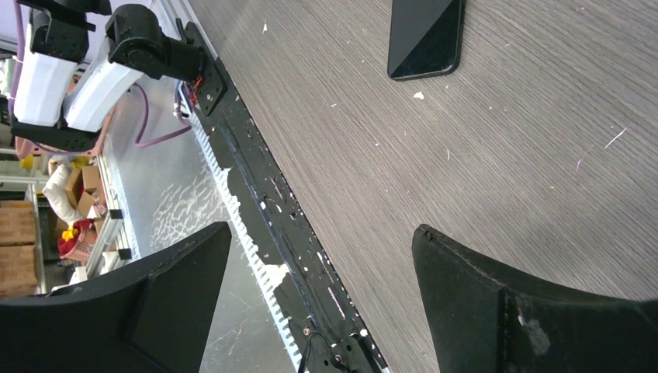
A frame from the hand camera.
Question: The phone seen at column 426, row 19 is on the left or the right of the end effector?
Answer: right

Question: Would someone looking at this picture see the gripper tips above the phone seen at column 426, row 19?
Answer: no

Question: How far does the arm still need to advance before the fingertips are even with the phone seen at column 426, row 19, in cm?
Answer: 24.0 centimeters

